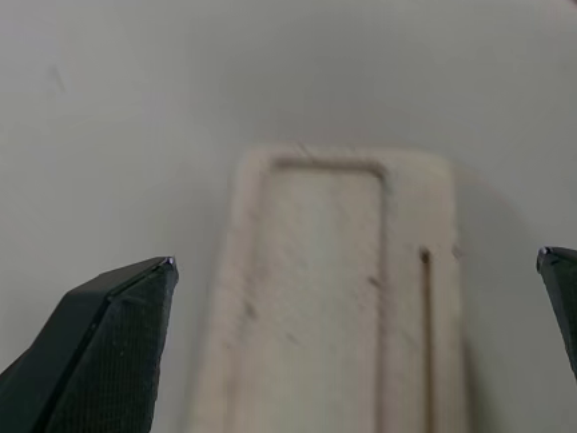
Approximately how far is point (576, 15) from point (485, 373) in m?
0.147

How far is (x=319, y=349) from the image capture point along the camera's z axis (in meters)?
0.126

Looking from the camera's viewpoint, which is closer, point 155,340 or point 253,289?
point 155,340

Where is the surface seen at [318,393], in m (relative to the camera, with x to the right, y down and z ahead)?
(0.007, 0.041, 0.120)

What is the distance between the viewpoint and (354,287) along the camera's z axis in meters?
0.134

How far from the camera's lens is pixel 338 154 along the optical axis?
15.6cm

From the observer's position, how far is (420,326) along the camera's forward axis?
0.126 m

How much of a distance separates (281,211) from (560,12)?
0.134 meters

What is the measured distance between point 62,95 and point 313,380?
125 millimetres

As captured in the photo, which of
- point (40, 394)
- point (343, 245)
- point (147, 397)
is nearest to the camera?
point (40, 394)

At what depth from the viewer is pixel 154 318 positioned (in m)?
0.089

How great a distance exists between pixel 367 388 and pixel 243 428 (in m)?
0.030

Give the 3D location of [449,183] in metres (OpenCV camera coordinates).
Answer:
(0.046, -0.009, 0.147)

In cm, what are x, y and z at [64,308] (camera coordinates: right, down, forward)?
(-3.1, 1.3, 7.3)

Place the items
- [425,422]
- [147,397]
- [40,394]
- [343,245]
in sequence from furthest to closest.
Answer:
[343,245] > [425,422] > [147,397] > [40,394]

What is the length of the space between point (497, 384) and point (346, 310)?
1.55 inches

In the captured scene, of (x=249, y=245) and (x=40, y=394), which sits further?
(x=249, y=245)

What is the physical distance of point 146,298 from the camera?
87 mm

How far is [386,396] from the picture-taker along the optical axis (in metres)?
0.118

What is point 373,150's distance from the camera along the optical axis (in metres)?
0.156

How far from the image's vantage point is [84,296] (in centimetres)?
7.6
